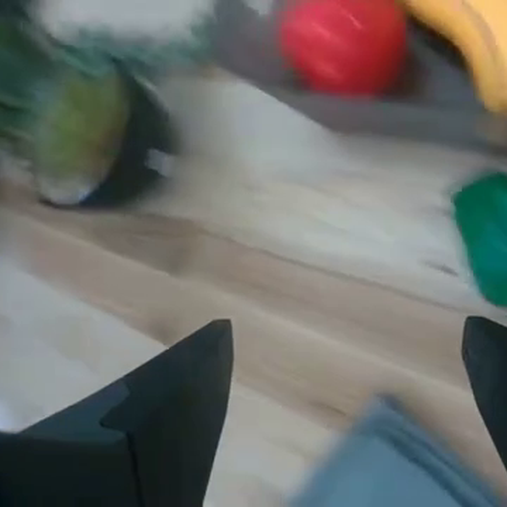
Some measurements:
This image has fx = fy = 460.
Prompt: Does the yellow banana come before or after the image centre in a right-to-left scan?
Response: before

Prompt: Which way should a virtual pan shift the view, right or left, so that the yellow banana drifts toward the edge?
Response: left

